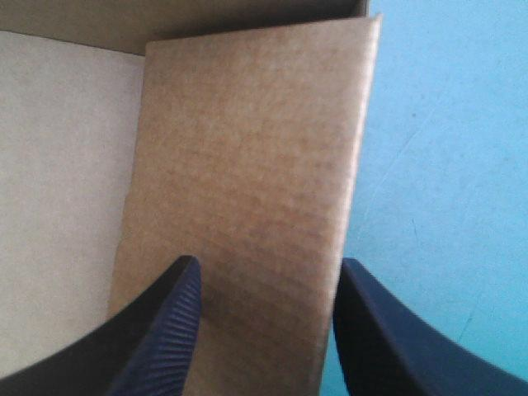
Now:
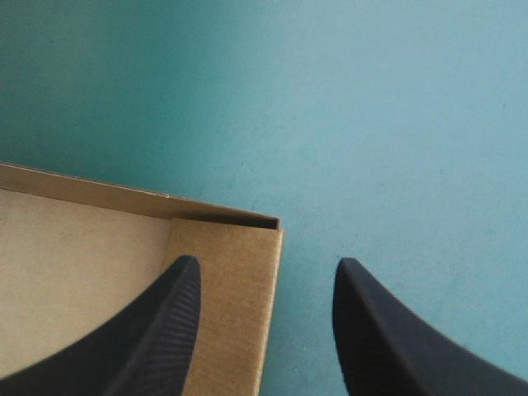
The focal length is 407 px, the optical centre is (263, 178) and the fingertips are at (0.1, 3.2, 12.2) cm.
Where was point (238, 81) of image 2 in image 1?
out of view
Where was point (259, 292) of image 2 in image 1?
[319, 174]
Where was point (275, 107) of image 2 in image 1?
out of view
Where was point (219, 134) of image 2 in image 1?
out of view
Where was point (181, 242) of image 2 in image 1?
[164, 84]
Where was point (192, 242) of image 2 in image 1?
[181, 81]
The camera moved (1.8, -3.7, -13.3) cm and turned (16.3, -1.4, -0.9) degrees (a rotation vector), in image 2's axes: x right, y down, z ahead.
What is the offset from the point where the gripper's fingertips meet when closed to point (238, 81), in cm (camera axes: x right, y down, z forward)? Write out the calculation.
In image 1: out of view, so can't triangulate
Estimated depth ≈ 35.7 cm
Right of the camera = (x - centre x) * depth / focal length = (238 - 263) * 35.7 / 407 = -2.2 cm
Down from the camera = (y - centre y) * depth / focal length = (81 - 178) * 35.7 / 407 = -8.5 cm
From the fingertips = (right, down, depth) - fingertips = (-2.2, -8.5, 35.7) - (0.1, 3.2, 12.2) = (-2.3, -11.7, 23.5) cm
Would the fingertips close on that exact spot? no
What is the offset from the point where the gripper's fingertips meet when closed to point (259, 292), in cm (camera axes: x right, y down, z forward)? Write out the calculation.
In image 1: (319, 174)
Lens distortion: small
Corrected for the turn = (319, 174) rotated by (-16.3, 1.4, 0.9) degrees = (331, 294)
Parallax in x = 331 - 259 = 72 px
Pixels from centre = 331 - 263 = 68 px
Depth = (focal length * move right - pixels from centre * move ahead) / parallax = (407 * 1.8 - 68 * (-13.3)) / 72 = (732.6 - (-904.4)) / 72 = 1637 / 72 = 22.7 cm
Right of the camera = (x - centre x) * depth / focal length = (259 - 263) * 22.7 / 407 = -0.2 cm
Down from the camera = (y - centre y) * depth / focal length = (292 - 178) * 22.7 / 407 = 6.4 cm
From the fingertips = (right, down, depth) - fingertips = (-0.2, 6.4, 22.7) - (0.1, 3.2, 12.2) = (-0.3, 3.2, 10.5) cm
Would the fingertips close on that exact spot? no
